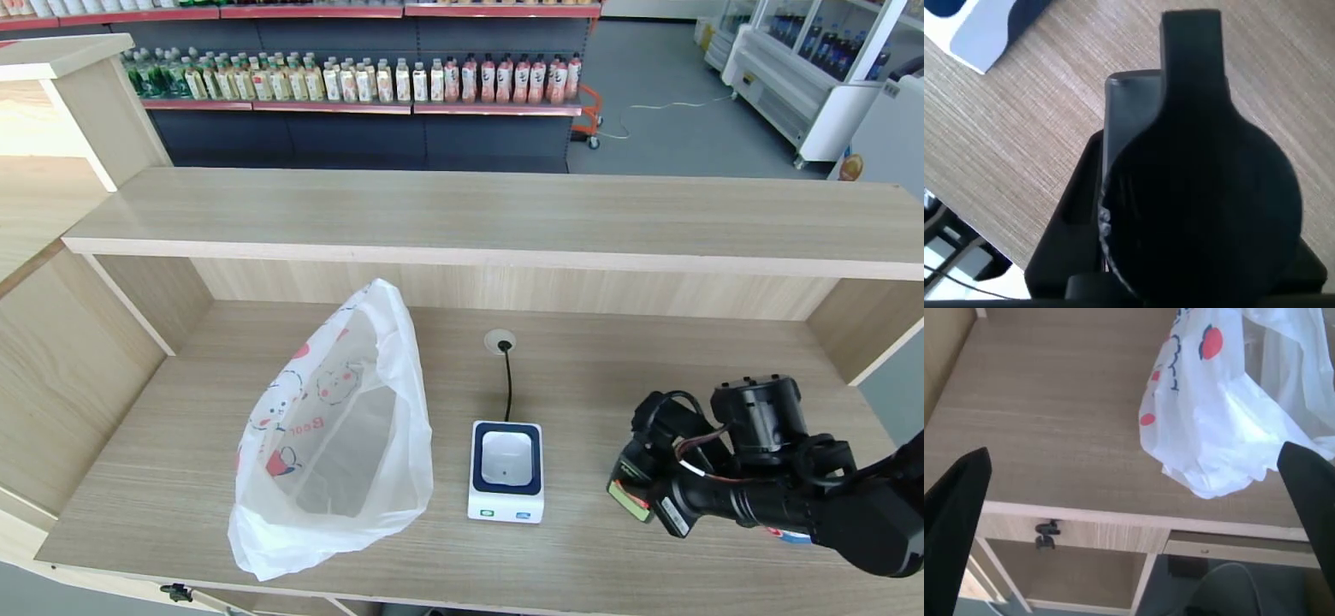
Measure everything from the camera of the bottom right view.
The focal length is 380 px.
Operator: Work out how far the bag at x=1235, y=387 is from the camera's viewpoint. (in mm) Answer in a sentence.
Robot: The bag at x=1235, y=387 lies at roughly 312 millimeters from the camera.
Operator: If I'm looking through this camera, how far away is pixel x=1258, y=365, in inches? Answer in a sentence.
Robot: The distance between the lens and pixel x=1258, y=365 is 21.0 inches.
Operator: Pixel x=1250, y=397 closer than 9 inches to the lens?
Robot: No.
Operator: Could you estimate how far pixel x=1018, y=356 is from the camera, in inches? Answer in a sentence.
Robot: In camera coordinates, pixel x=1018, y=356 has a depth of 21.8 inches.
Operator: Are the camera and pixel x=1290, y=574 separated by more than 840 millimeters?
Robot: Yes.
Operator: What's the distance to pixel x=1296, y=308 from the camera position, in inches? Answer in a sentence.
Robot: Pixel x=1296, y=308 lies at roughly 19.5 inches from the camera.
